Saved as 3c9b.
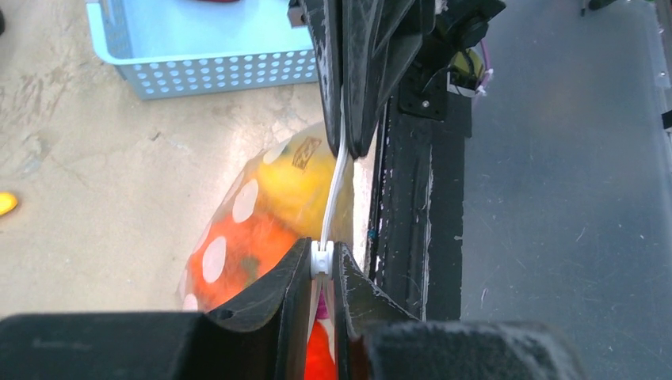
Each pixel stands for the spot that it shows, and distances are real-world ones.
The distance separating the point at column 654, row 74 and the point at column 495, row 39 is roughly thirty-four centimetres.
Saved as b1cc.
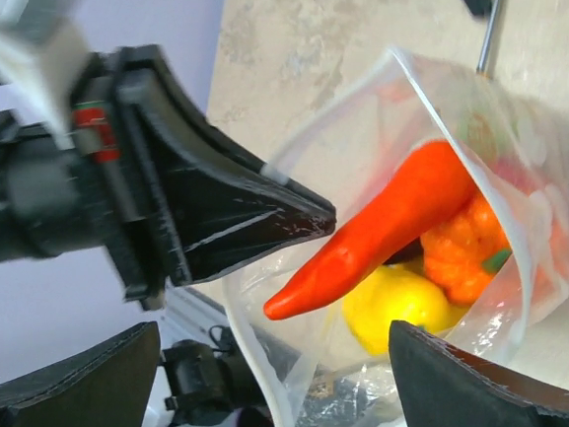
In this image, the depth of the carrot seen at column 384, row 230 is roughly twenty-two centimetres.
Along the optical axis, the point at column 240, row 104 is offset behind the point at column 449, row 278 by forty-one centimetres.
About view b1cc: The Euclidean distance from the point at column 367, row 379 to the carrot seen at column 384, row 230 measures ten centimetres.
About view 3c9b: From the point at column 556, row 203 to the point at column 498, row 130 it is thirteen centimetres.
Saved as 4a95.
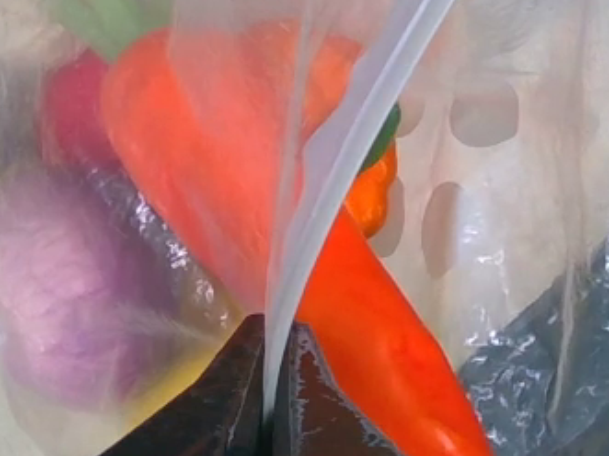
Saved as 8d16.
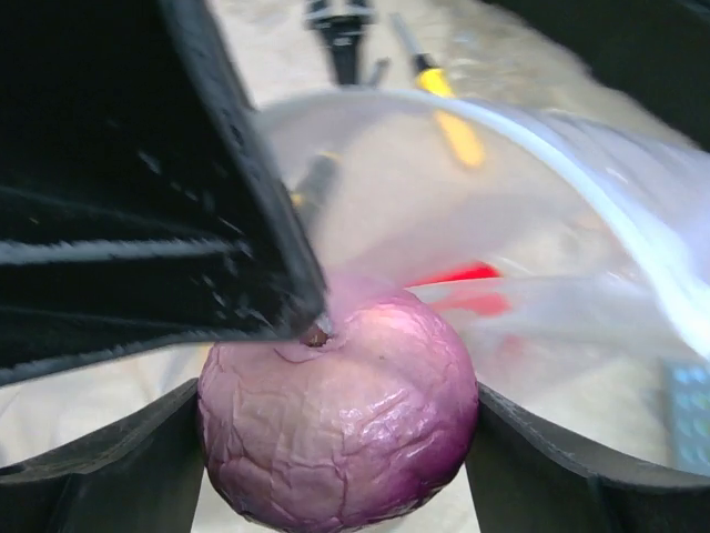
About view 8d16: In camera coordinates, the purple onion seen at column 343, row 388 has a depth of eleven centimetres.
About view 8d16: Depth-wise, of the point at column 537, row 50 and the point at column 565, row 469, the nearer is the point at column 565, row 469.
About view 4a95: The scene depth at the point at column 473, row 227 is twenty-two centimetres.
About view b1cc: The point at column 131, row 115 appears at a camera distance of fifteen centimetres.
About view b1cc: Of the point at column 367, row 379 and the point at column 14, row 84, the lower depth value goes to the point at column 14, row 84.
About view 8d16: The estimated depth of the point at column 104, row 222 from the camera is six centimetres.
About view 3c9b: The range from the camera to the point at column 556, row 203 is forty-nine centimetres.
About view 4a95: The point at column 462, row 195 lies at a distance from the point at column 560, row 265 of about three centimetres.
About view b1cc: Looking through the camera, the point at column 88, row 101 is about fourteen centimetres away.
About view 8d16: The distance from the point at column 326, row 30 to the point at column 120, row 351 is thirty-seven centimetres.
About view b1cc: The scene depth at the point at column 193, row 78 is seventy-four centimetres.
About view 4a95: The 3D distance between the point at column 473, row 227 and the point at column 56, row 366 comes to twelve centimetres.
